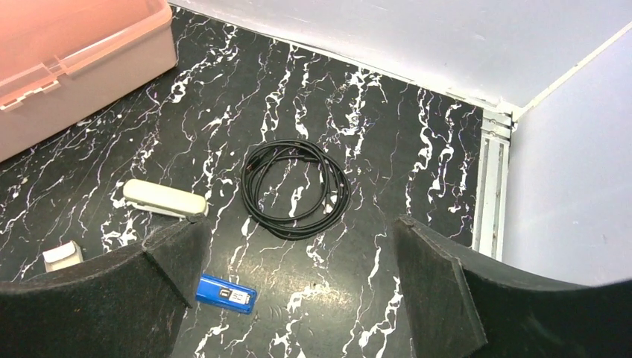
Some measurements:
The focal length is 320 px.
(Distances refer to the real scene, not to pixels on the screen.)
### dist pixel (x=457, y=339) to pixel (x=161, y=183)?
478 mm

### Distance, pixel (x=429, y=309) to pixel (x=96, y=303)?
92 mm

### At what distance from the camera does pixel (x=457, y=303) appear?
83 mm

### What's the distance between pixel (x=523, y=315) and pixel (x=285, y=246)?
426 mm

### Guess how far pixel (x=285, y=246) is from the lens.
469 mm

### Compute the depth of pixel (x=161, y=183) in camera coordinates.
477 mm

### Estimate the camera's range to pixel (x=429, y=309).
103 mm

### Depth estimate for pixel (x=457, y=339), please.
83 mm

